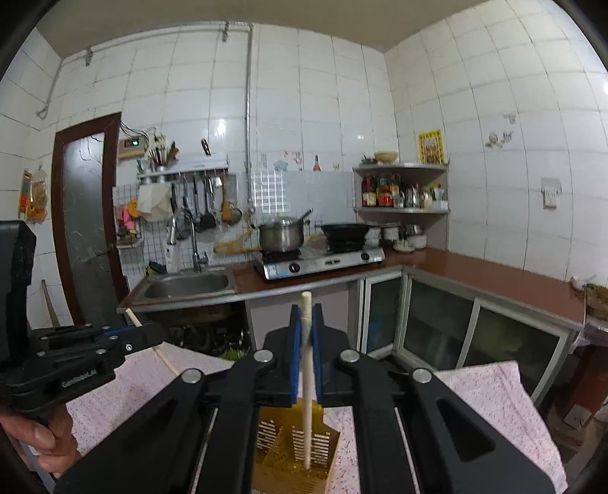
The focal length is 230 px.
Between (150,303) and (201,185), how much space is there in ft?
2.567

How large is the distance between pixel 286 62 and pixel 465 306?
2.033m

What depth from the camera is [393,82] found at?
171.6 centimetres

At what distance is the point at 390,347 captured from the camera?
1.447m

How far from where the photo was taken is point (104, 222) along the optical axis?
1131 mm

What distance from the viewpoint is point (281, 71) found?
1.395 m

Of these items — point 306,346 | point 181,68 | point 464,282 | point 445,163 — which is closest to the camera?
point 306,346

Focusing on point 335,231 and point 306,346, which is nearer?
point 306,346

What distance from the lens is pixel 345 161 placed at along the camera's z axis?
1729mm

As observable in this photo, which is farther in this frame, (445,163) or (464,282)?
(445,163)

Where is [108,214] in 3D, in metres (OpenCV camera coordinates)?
(-1.304, -0.234, 1.135)

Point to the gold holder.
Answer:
[296,452]

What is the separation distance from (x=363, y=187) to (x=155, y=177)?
4.900 ft

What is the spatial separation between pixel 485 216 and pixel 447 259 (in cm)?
41.4

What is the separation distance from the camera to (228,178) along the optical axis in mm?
1369

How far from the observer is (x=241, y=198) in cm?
145.8

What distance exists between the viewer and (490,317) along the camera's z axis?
0.786 meters

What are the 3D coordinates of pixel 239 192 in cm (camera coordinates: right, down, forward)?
(-42.0, -37.2, 145.2)
